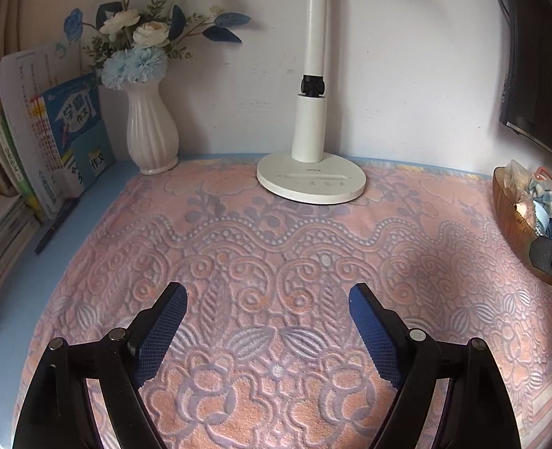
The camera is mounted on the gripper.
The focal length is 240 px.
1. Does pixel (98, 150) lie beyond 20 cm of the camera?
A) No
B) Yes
B) Yes
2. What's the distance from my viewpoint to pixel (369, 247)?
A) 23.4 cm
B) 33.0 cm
A) 23.4 cm
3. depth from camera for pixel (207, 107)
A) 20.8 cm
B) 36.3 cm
B) 36.3 cm
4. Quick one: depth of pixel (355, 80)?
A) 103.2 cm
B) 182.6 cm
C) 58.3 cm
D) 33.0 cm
D) 33.0 cm
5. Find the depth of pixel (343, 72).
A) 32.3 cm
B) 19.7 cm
A) 32.3 cm
